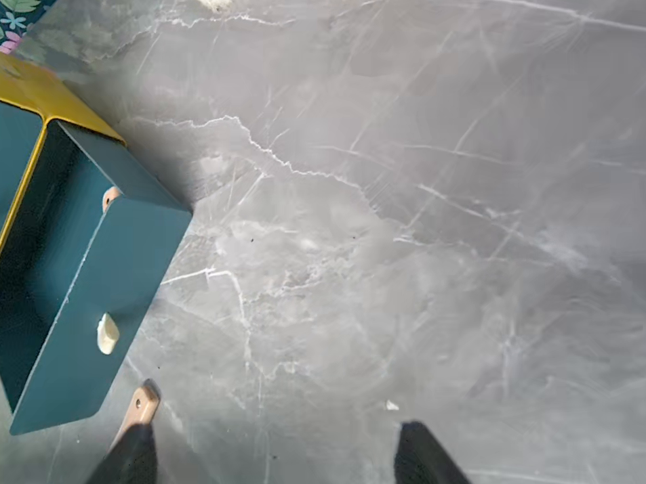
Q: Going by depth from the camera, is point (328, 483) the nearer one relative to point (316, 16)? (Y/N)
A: Y.
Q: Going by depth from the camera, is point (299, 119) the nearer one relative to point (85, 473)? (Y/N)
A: Y.
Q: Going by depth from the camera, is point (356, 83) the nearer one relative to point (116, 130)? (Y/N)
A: Y.
